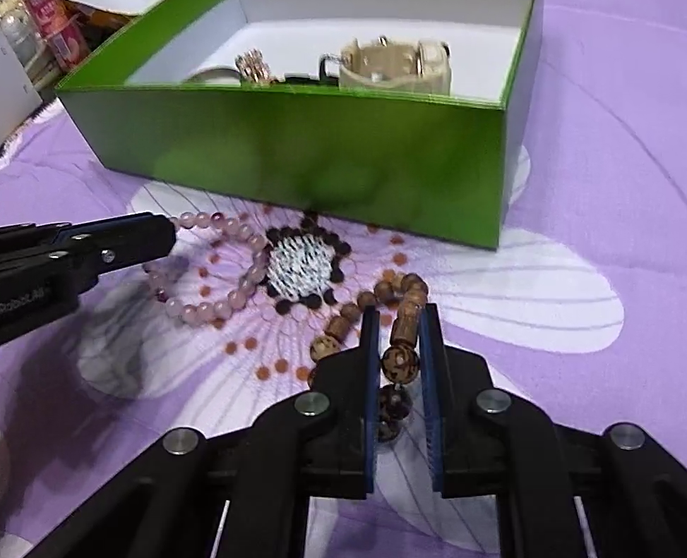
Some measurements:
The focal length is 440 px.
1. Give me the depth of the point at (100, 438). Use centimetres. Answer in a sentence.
The depth is 16.9 cm.
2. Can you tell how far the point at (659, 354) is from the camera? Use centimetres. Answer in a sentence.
It's roughly 13.3 cm from the lens.
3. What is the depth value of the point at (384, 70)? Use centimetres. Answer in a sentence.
Its depth is about 23.8 cm.
